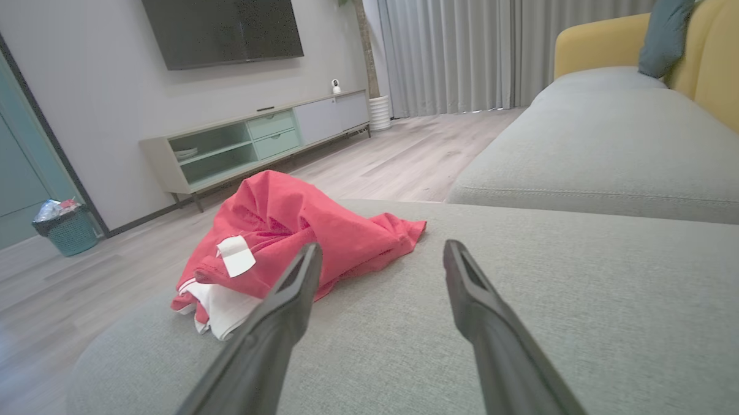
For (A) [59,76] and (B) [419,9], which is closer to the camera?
(A) [59,76]

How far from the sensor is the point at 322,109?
8.919ft

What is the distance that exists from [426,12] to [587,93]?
2953 millimetres

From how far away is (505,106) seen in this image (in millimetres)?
3391

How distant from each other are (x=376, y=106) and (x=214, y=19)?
5.691 ft

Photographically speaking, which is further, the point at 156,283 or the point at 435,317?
the point at 156,283

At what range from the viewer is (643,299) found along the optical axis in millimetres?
212

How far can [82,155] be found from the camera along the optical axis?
5.805ft

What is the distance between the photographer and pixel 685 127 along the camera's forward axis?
0.641m

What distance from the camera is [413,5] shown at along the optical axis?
3590 mm

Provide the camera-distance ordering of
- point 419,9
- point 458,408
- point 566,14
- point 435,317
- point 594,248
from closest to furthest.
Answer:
point 458,408, point 435,317, point 594,248, point 566,14, point 419,9

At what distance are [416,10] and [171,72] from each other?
108.82 inches

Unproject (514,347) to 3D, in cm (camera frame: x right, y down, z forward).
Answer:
(3.3, 3.2, 6.5)

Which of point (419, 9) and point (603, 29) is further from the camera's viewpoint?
point (419, 9)

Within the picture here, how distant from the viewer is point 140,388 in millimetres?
269

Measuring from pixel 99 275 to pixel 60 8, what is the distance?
1489 mm

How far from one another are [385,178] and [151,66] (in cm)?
169.0

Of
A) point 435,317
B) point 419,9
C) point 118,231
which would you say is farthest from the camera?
point 419,9

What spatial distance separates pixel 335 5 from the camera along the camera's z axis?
3249 millimetres

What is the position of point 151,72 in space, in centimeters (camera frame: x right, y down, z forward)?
(-141.8, -88.0, 202.1)

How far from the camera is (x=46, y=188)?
1.664 metres

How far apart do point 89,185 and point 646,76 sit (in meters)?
3.091

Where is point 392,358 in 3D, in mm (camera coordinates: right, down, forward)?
(17, 115, 220)
